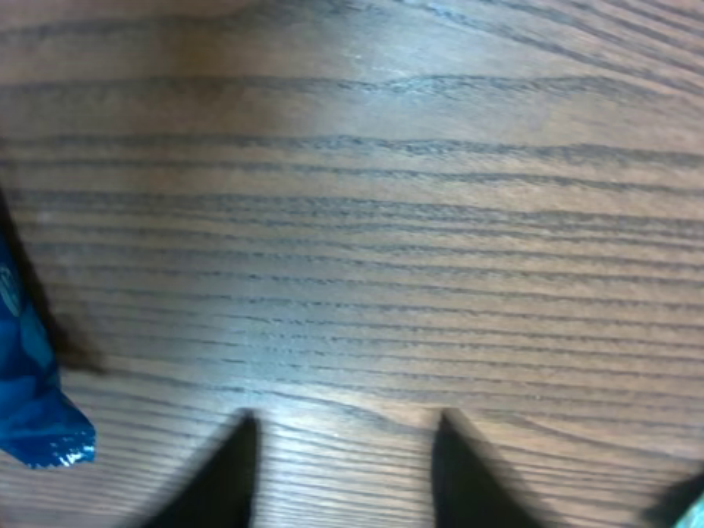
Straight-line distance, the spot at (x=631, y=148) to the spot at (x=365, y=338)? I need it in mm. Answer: About 102 mm
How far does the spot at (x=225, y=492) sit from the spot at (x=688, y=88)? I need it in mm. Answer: About 162 mm
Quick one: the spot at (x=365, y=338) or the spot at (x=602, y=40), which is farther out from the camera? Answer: The spot at (x=365, y=338)
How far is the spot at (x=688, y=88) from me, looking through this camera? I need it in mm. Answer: About 141 mm
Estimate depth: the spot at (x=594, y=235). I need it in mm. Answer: About 157 mm
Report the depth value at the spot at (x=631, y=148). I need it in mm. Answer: About 147 mm
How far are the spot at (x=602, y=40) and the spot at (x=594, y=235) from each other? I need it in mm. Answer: About 59 mm
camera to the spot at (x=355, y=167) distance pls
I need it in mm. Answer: About 139 mm
